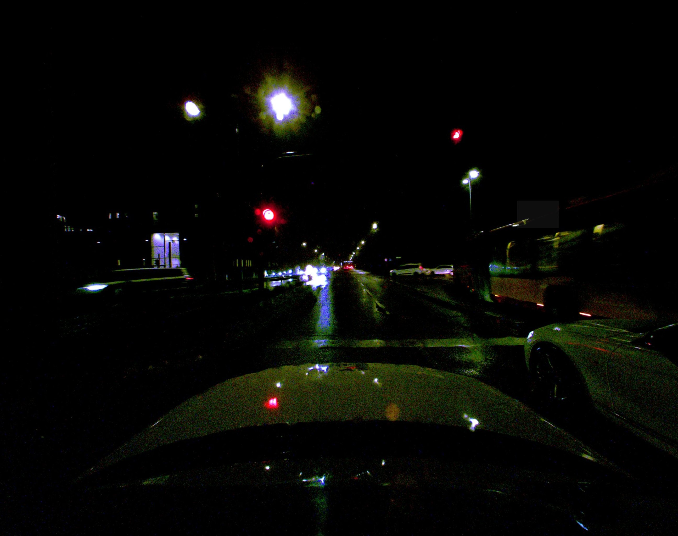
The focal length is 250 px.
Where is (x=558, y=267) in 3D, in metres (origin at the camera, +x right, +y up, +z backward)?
(5.30, 0.02, -6.02)

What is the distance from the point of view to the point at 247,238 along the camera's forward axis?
2458 inches

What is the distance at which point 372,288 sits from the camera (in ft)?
56.7

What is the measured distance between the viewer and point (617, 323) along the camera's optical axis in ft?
7.91

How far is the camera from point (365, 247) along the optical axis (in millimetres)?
69318

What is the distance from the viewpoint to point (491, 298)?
9312mm

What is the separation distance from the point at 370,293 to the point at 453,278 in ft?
28.8

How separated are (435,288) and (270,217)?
1186 cm

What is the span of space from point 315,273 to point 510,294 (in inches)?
1712

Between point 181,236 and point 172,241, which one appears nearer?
point 172,241

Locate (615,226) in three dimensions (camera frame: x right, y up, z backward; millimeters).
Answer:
(5019, 738, -4501)

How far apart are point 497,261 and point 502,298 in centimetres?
130

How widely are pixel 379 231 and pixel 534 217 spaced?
52.2 meters

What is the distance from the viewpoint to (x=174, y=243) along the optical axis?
29.1 metres

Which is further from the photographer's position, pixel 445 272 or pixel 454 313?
pixel 445 272

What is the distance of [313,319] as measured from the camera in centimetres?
761

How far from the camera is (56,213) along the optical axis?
290 centimetres

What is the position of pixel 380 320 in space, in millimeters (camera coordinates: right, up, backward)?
(1202, -1488, -7327)

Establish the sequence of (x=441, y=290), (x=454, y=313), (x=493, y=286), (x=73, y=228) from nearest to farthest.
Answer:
(x=73, y=228) < (x=454, y=313) < (x=493, y=286) < (x=441, y=290)

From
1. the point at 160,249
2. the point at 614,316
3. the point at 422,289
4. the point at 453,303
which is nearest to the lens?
the point at 614,316

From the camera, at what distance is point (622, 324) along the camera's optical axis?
2.37 meters

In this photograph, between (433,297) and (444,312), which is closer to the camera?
(444,312)

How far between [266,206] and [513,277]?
27.6 feet
